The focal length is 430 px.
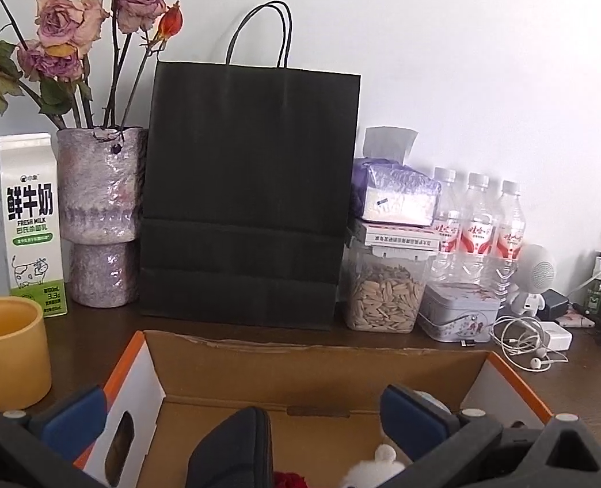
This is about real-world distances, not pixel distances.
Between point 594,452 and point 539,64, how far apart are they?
75.2cm

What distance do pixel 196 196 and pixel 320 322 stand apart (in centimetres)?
22.7

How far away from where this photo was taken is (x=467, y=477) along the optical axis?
0.074 metres

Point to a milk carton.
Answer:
(31, 226)

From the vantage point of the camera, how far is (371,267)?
0.551 m

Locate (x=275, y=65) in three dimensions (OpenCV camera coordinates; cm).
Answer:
(-3.0, -25.7, 58.1)

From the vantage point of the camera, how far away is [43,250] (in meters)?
0.460

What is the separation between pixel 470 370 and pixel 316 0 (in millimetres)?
533

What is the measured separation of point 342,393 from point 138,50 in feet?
1.723

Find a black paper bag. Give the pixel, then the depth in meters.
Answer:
[247, 198], 0.523 meters

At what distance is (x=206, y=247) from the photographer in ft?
1.740

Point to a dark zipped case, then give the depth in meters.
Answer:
[229, 450], 0.236 meters

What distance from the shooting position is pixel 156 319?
531 mm

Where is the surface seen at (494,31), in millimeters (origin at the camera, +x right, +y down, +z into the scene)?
(332, -356, 603)

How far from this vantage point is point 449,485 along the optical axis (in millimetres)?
67

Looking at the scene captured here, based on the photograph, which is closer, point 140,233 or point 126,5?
point 126,5

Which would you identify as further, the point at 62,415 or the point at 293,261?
the point at 293,261

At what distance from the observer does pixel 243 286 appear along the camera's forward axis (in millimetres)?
544

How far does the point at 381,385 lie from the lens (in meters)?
0.377

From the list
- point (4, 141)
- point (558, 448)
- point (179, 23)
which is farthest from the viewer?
point (4, 141)
